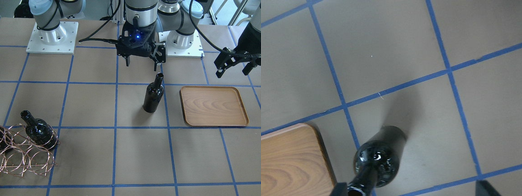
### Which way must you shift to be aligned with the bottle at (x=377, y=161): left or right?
left

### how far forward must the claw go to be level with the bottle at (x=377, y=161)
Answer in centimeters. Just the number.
13.6

